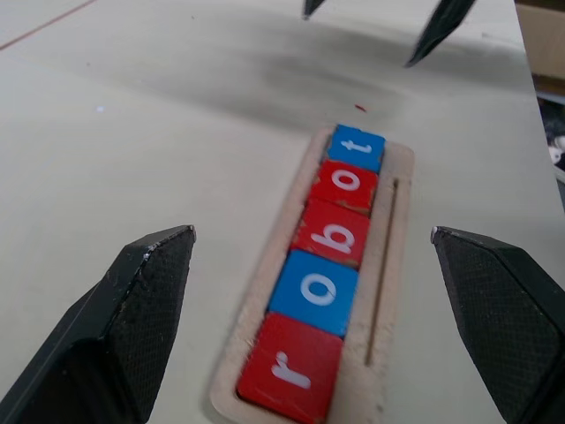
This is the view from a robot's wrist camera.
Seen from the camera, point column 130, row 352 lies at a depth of 2.5 in.
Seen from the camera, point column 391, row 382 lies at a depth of 5.0 in.
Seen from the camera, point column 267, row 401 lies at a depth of 4.5 in.
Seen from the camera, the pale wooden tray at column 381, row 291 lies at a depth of 5.9 in.
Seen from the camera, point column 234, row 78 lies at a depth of 9.7 in.
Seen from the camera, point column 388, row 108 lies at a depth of 9.6 in.
